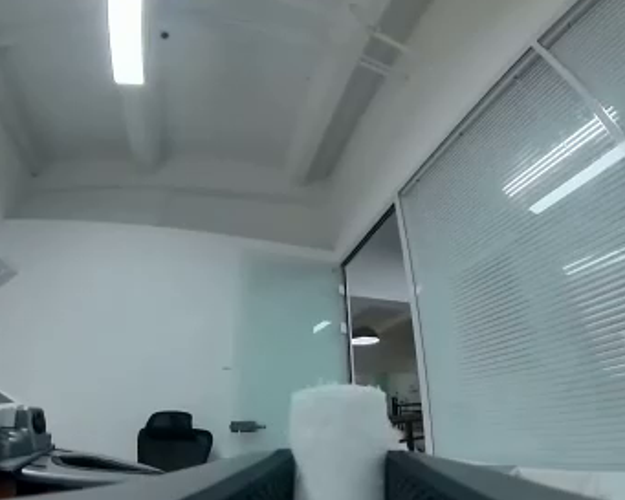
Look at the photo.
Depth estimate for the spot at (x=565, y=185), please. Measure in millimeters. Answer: About 689 mm
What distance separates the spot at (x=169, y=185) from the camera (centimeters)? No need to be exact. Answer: About 246 cm
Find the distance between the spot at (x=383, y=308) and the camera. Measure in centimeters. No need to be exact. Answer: About 238 cm
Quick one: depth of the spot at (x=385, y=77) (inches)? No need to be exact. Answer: About 81 in
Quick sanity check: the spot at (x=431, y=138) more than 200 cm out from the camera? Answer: No
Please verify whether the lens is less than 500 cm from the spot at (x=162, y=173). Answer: Yes
